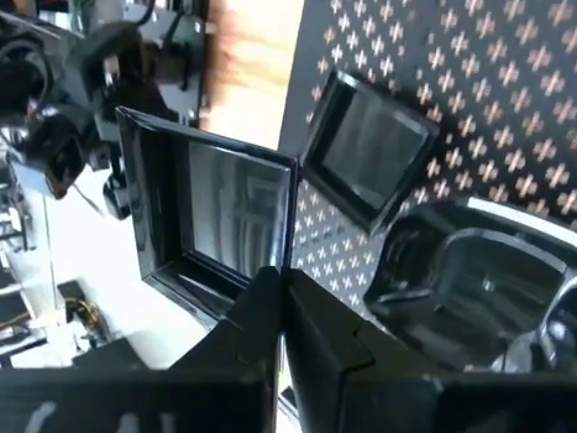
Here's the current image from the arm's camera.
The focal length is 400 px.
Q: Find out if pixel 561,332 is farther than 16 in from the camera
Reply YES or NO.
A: NO.
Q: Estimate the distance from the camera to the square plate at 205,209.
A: The estimated depth of the square plate at 205,209 from the camera is 5.1 in.
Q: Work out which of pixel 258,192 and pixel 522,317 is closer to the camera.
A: Of pixel 258,192 and pixel 522,317, the one in front from the camera's view is pixel 258,192.
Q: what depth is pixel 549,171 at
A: From the viewpoint of this photo, pixel 549,171 is 6.7 in away.
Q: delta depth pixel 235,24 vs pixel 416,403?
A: Depth-wise, pixel 235,24 exceeds pixel 416,403 by 17.0 in.
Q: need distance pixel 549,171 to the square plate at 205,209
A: The distance of pixel 549,171 from the square plate at 205,209 is about 5.5 in.
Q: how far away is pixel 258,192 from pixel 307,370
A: Between pixel 307,370 and pixel 258,192, the distance is 2.1 in.
